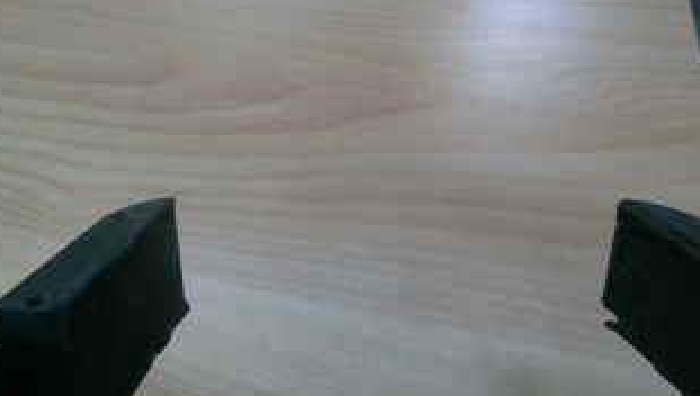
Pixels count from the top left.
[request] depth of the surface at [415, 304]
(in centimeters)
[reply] 13.6 centimeters
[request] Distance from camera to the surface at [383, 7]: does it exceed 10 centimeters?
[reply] Yes
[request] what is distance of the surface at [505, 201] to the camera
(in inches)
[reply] 6.0 inches
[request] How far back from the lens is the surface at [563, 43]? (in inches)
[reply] 7.6 inches
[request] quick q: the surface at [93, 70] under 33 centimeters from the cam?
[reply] Yes
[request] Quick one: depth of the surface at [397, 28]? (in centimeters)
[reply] 20.7 centimeters
